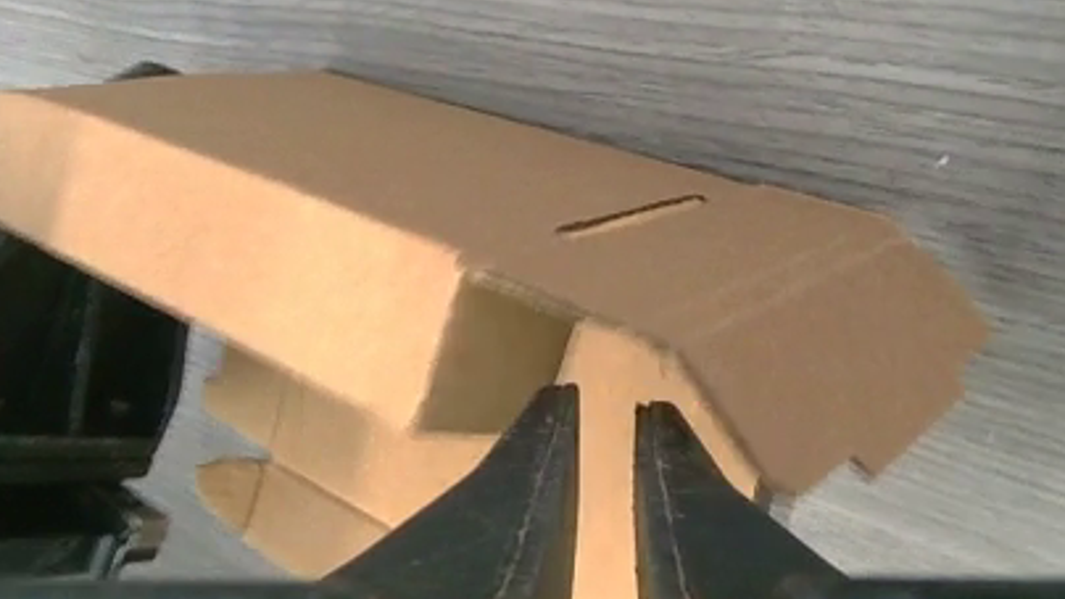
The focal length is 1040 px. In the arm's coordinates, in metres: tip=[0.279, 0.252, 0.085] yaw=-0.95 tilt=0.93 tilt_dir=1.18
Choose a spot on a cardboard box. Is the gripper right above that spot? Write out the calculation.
Cardboard box: at (409, 257)
Where the gripper would land: (793, 355)
Gap right in the picture ≈ -0.017 m
Gap up in the picture ≈ 0.024 m
Picture right, in the arm's axes = (cos(yaw), sin(yaw)) = (cos(-0.95), sin(-0.95)) = (0.582, -0.813)
Picture up, in the arm's axes = (-sin(yaw), cos(yaw)) = (0.813, 0.582)
Move = gap right × picture right + gap up × picture up = -0.017 × (0.582, -0.813) + 0.024 × (0.813, 0.582) = (0.010, 0.028) m
Target = tip + move = (0.279, 0.252) + (0.010, 0.028) = (0.289, 0.280) m
Length of the move = √(0.010² + 0.028²) = 0.030 m
Lined up (within 0.02 m)? 0.030 ≥ 0.02, so no
